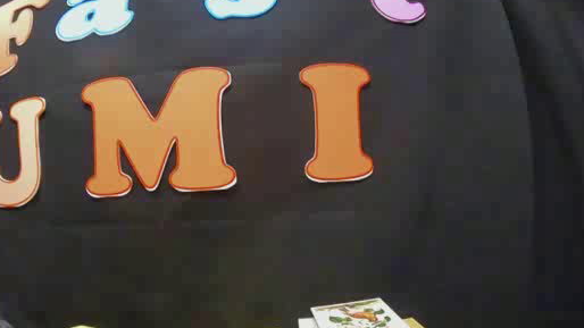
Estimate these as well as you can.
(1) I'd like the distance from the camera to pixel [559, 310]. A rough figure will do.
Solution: I'd estimate 78 centimeters.
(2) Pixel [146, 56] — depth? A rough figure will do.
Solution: The depth is 87 centimeters.
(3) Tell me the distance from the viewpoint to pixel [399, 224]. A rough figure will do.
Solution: It's 88 centimeters away.
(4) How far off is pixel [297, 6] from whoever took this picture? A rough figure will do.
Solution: 91 centimeters or so.
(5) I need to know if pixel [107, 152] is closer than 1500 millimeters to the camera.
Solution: Yes.
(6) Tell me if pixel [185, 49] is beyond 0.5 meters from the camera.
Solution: Yes.
